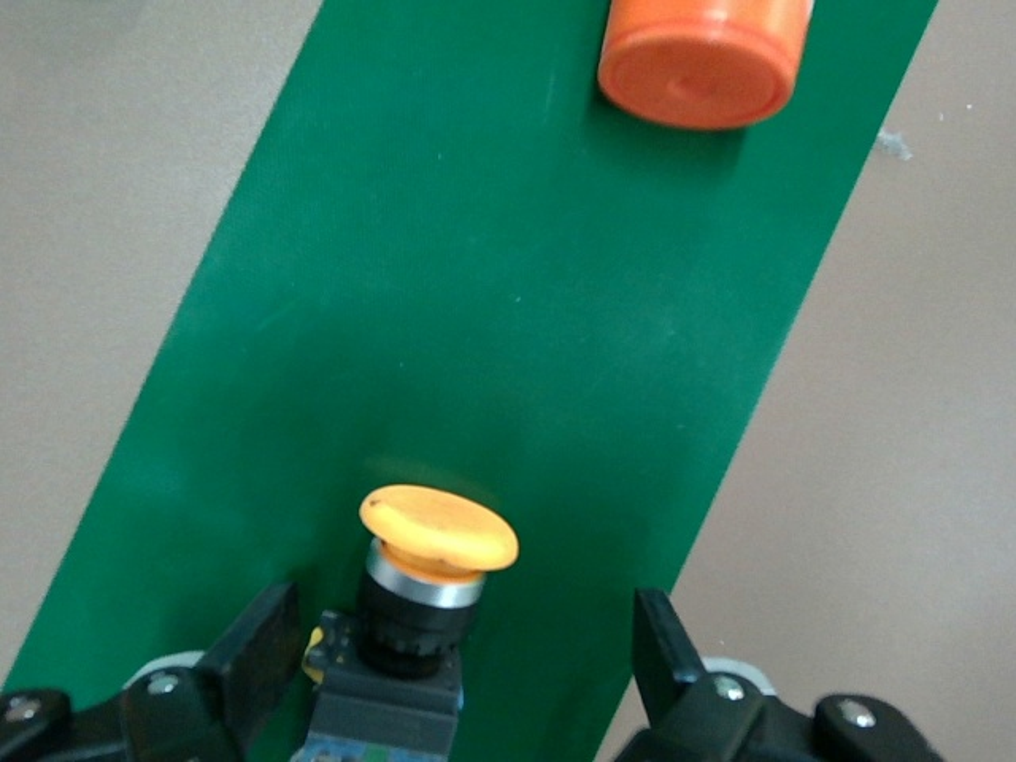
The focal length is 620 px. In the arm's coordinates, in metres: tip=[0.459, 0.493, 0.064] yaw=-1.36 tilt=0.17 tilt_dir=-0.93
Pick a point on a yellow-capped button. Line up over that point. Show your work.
Yellow-capped button: pixel (435, 532)
Spot straight below the gripper: (471, 607)
Gap right in the image ≈ -0.010 m
Gap up in the image ≈ 0.028 m
Image right, in the arm's axes = (cos(yaw), sin(yaw)) = (cos(-1.36), sin(-1.36)) = (0.209, -0.978)
Image up, in the arm's axes = (-sin(yaw), cos(yaw)) = (0.978, 0.209)
Move = gap right × image right + gap up × image up = -0.010 × (0.209, -0.978) + 0.028 × (0.978, 0.209) = (0.025, 0.016) m
Target = tip + move = (0.459, 0.493) + (0.025, 0.016) = (0.484, 0.509) m
Distance to move = √(0.025² + 0.016²) = 0.030 m
Lined up before the move (within 0.02 m)? 0.030 ≥ 0.02, so no
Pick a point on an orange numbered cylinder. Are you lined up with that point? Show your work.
Orange numbered cylinder: pixel (696, 64)
Spot straight below the gripper: (471, 607)
Gap right in the image ≈ 0.050 m
Gap up in the image ≈ 0.132 m
Image right, in the arm's axes = (cos(yaw), sin(yaw)) = (cos(-1.36), sin(-1.36)) = (0.209, -0.978)
Image up, in the arm's axes = (-sin(yaw), cos(yaw)) = (0.978, 0.209)
Move = gap right × image right + gap up × image up = 0.050 × (0.209, -0.978) + 0.132 × (0.978, 0.209) = (0.140, -0.021) m
Target = tip + move = (0.459, 0.493) + (0.140, -0.021) = (0.599, 0.472) m
Distance to move = √(0.140² + (-0.021)²) = 0.142 m
Lined up (within 0.02 m)? 0.142 ≥ 0.02, so no
